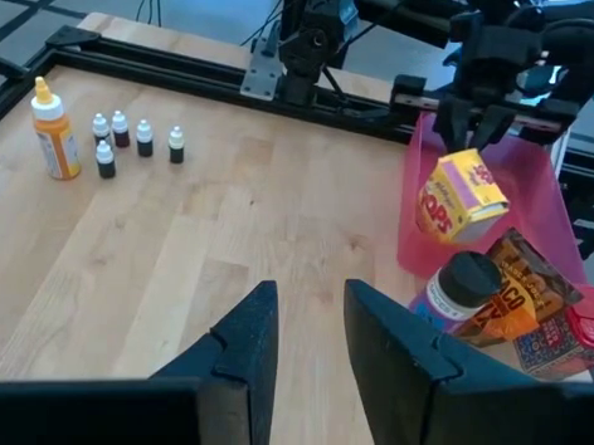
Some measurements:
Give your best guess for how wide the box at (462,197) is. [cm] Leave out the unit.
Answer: 8.2
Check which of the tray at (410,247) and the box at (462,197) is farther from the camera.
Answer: tray
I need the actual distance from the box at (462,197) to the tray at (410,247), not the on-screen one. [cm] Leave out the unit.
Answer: 8.3
